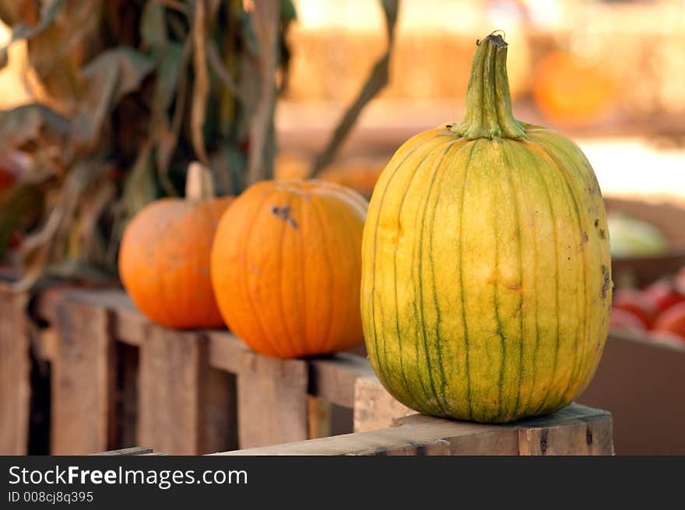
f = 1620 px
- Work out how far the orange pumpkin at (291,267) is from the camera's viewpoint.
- roughly 1.55 meters
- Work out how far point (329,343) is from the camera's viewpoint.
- roughly 1.59 meters
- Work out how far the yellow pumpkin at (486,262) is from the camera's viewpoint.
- roughly 1.27 meters
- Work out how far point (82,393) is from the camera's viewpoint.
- roughly 1.96 meters
